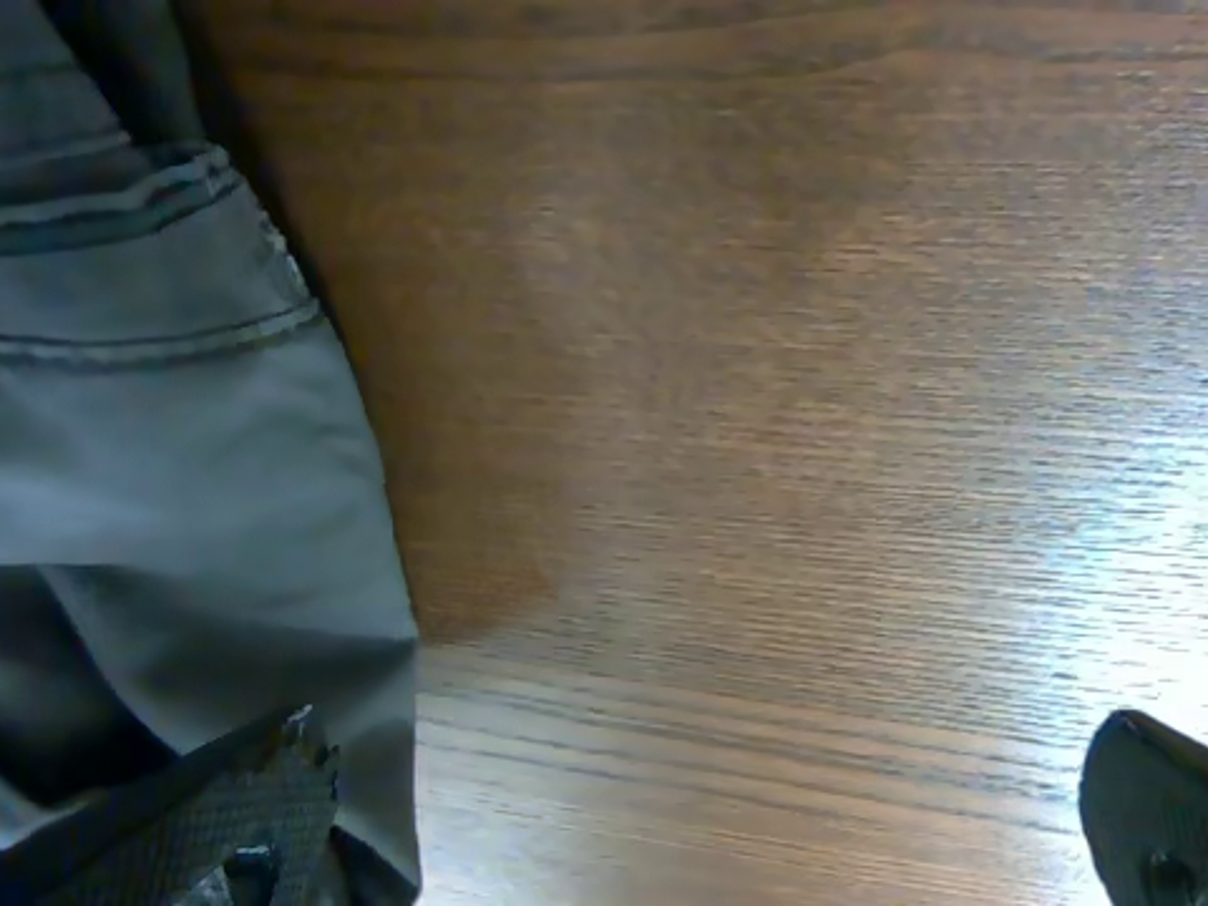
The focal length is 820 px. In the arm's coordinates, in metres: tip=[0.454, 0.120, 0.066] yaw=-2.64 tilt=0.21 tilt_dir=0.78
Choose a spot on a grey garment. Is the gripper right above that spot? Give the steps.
Grey garment: pixel (157, 592)
Where the gripper would land: (785, 456)
Offset right in the picture ≈ -0.126 m
Offset up in the picture ≈ -0.029 m
Picture right, in the arm's axes = (cos(yaw), sin(yaw)) = (cos(-2.64), sin(-2.64)) = (-0.877, -0.481)
Picture up, in the arm's axes = (-sin(yaw), cos(yaw)) = (0.481, -0.877)
Move = offset right · picture right + offset up · picture up = -0.126 · (-0.877, -0.481) + (-0.029) · (0.481, -0.877) = (0.097, 0.086) m
Goal = tip + move = (0.454, 0.120) + (0.097, 0.086) = (0.551, 0.206) m
Distance to move = √(0.097² + 0.086²) = 0.130 m
Lined up (within 0.02 m)? 0.130 ≥ 0.02, so no
